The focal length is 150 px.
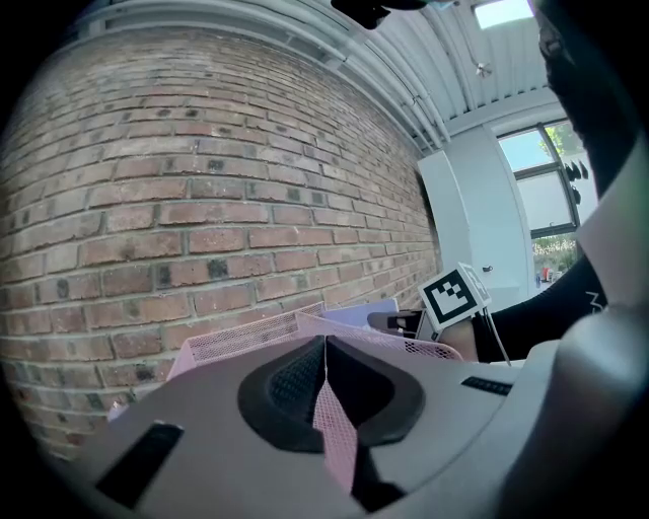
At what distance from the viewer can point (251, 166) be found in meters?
0.323

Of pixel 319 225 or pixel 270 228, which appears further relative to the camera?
pixel 319 225

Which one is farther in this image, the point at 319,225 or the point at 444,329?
the point at 319,225

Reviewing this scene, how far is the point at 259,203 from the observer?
33.0 cm

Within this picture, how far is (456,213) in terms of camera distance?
0.948 metres

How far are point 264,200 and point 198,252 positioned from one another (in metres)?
0.187

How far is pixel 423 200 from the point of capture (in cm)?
118.7

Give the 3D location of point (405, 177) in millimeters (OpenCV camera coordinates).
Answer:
(594, -614, 969)

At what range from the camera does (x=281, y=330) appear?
32.3cm

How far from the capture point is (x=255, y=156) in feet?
1.079

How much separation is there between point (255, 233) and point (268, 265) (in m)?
0.076

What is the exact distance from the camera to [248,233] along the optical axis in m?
0.309

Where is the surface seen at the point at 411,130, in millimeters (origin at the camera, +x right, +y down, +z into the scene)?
(1142, -1728, 1485)

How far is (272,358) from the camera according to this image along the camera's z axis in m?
0.073

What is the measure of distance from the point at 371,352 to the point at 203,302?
0.989 ft

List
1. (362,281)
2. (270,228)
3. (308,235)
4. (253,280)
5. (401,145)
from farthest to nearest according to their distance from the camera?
1. (401,145)
2. (362,281)
3. (308,235)
4. (270,228)
5. (253,280)

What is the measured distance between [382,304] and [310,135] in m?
0.585
